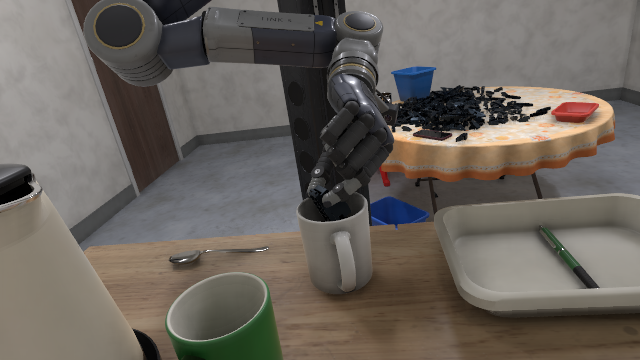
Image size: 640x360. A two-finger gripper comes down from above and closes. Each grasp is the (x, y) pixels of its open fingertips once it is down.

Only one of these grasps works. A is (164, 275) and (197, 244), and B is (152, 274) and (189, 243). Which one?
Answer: A

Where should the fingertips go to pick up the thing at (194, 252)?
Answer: [[187, 248], [189, 272]]

